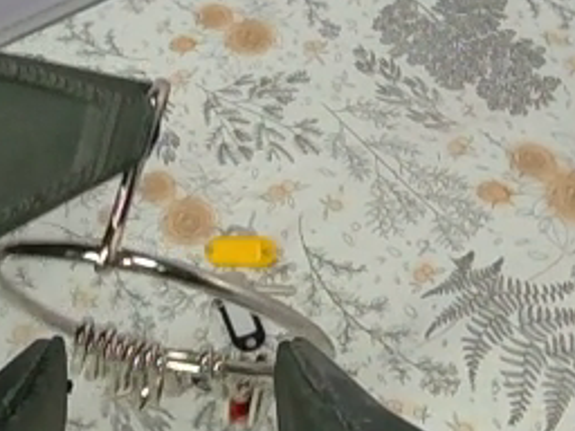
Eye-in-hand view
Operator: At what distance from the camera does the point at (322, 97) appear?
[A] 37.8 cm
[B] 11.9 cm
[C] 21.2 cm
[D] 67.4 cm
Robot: [D]
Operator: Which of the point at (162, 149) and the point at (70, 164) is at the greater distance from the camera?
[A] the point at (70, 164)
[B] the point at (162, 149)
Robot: [B]
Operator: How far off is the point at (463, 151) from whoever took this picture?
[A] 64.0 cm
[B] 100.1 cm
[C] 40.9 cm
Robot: [A]
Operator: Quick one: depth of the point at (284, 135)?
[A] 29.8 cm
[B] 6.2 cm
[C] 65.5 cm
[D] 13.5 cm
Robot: [C]
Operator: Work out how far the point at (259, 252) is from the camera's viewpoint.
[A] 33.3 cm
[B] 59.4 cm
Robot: [B]
